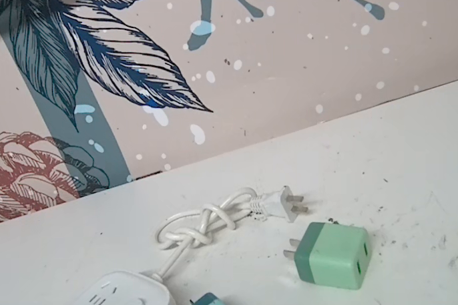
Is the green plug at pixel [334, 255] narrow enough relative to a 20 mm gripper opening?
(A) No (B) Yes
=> A
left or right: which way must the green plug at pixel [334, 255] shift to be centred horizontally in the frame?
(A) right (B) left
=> B
